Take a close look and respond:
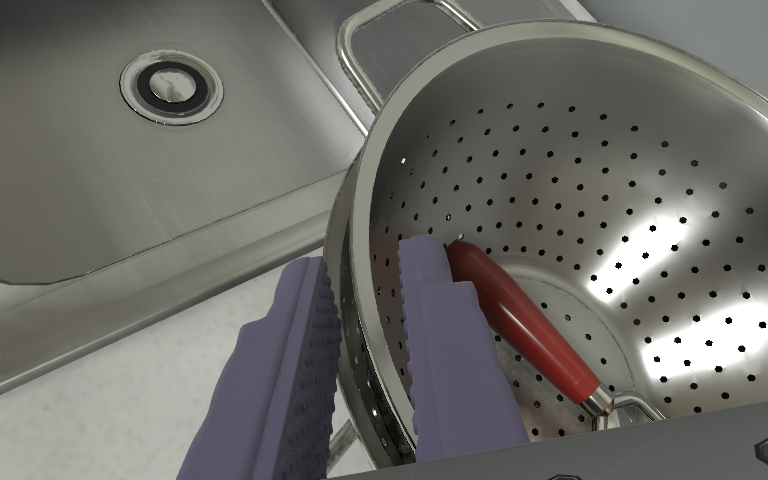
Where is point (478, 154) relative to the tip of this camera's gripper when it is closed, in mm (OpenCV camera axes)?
(47, -52, 126)

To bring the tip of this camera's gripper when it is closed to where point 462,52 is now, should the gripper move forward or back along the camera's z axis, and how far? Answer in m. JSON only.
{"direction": "forward", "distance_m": 0.069}

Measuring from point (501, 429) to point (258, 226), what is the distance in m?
0.289

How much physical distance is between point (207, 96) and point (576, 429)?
457mm

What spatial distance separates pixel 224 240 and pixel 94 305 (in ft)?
0.234

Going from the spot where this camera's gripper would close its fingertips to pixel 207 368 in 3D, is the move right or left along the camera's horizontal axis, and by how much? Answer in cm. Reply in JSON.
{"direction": "left", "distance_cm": 8.0}

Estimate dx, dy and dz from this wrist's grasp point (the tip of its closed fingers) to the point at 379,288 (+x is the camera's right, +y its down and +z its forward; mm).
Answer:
(2, 7, 89)

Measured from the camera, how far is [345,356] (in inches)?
8.39

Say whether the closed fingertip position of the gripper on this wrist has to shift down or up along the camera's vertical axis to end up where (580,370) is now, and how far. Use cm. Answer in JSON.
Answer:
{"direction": "down", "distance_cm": 4.3}

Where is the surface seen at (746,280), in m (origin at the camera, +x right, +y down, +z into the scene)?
(0.172, 0.019, 0.321)

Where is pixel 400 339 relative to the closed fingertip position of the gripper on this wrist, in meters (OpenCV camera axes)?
(0.011, 0.029, 0.101)

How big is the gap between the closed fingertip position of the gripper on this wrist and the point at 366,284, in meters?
0.007

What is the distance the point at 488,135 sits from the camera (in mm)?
307

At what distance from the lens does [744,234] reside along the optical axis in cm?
32.0

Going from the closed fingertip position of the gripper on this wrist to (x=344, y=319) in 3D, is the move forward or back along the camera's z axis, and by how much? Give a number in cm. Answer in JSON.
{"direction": "forward", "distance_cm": 9.3}

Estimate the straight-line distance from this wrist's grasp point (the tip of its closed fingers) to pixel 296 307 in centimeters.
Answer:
3.8

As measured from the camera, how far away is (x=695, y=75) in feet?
0.973

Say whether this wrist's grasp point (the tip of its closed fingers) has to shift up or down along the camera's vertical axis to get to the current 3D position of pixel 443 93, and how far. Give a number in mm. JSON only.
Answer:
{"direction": "up", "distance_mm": 69}

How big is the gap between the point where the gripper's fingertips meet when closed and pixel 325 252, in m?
0.045

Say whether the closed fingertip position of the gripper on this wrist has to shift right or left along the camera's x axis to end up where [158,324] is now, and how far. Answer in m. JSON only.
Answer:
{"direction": "left", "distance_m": 0.105}
